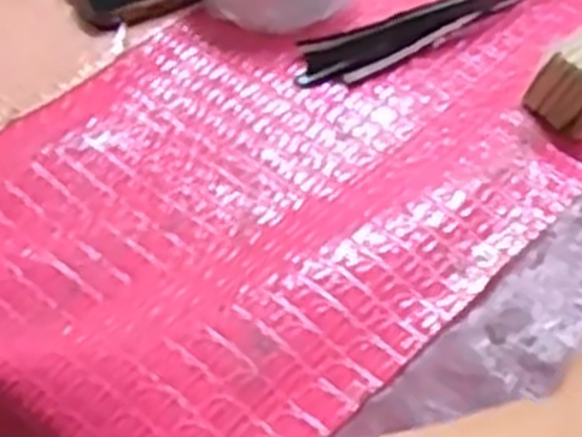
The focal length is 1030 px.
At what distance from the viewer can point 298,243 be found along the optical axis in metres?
0.532

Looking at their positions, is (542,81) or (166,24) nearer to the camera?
(542,81)

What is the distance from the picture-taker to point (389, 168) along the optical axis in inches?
22.28

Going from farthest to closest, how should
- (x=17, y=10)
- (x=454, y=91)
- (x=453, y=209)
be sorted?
(x=17, y=10) > (x=454, y=91) > (x=453, y=209)

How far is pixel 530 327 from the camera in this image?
456mm

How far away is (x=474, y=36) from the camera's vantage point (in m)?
0.632

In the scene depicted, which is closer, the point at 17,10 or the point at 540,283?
the point at 540,283

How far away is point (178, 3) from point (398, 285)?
26.7 centimetres

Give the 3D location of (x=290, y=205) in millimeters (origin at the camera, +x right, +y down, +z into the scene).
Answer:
(0, -7, 558)

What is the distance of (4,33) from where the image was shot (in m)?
0.667

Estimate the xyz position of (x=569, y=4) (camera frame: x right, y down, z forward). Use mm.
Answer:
(182, -140, 656)

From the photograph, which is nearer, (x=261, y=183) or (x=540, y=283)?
(x=540, y=283)

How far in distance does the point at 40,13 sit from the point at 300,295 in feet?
0.948

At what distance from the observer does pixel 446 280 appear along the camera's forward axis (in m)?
0.511

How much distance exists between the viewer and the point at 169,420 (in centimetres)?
46.7

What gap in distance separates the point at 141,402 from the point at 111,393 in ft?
0.049

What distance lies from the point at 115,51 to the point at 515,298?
1.040 ft

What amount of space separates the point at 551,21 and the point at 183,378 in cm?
33.7

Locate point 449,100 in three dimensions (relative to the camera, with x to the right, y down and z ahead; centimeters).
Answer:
(9.4, -7.0, 60.2)

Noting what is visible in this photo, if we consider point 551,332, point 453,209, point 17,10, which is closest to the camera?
point 551,332

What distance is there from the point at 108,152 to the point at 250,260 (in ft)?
0.403

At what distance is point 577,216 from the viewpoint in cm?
49.4

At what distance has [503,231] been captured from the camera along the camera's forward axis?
0.526 metres
